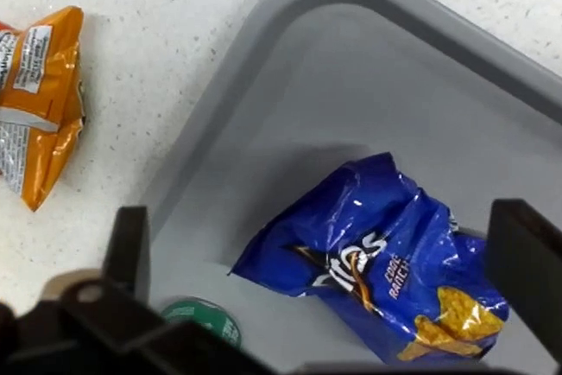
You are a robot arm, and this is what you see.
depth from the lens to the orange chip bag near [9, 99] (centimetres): 34.2
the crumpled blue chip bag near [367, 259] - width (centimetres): 12.1
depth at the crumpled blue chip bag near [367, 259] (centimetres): 33.4
